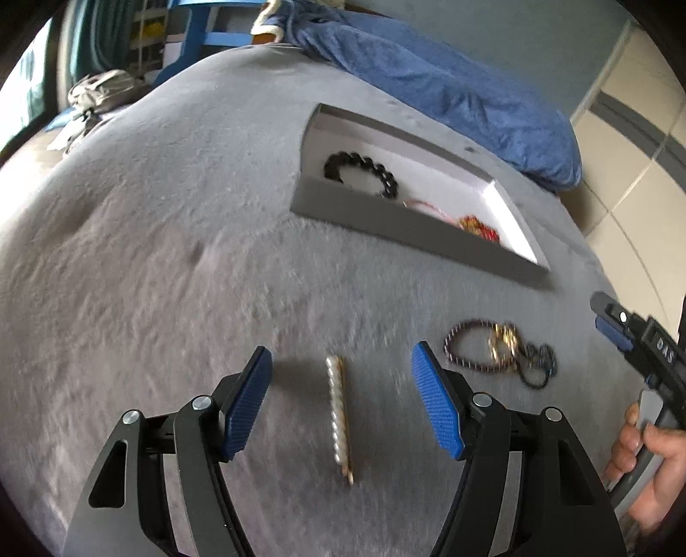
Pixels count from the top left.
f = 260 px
> Depth of the spot at (506, 218) from the viewer?
Around 0.317 m
> Depth of the spot at (196, 200) from the viewer?
Around 0.161 m
> Depth of the spot at (200, 142) from the viewer?
Around 0.196 m
> Depth of the spot at (353, 501) from the viewer?
Around 0.093 m
